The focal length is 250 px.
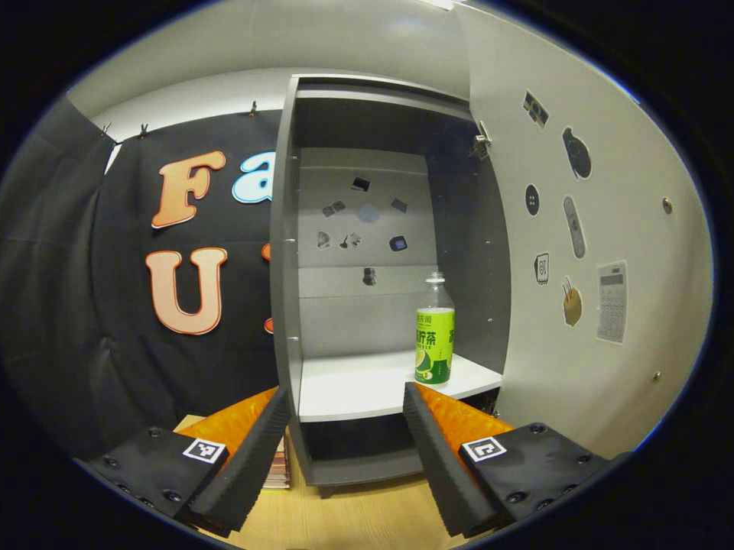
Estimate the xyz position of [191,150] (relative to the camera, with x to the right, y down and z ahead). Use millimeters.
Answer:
(-662, -561, 644)

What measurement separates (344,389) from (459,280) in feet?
1.241

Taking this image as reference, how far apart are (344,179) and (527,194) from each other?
0.467m

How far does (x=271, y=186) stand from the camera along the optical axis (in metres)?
0.714

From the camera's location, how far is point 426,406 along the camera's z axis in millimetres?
112

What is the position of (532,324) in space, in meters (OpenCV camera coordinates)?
(0.265, 0.086, 0.317)

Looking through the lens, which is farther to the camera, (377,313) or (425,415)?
(377,313)

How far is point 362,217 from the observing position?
0.629 metres

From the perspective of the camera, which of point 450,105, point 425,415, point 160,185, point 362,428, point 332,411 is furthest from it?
point 160,185

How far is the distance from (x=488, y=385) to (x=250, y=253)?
2.360ft

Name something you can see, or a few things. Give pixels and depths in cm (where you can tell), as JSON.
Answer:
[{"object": "white shelf", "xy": [355, 386], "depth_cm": 39.2}, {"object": "grey cabinet", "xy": [286, 252], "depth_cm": 29.9}, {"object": "wooden table", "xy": [355, 520]}, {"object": "clear bottle", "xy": [434, 331]}]

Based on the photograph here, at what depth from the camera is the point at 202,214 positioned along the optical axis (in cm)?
64.9

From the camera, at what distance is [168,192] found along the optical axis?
614 mm

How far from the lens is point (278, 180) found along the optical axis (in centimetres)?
27.2

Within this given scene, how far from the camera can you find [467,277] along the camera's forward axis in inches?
20.72

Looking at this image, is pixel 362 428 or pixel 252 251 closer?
pixel 362 428

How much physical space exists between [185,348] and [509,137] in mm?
1080

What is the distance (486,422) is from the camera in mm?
87
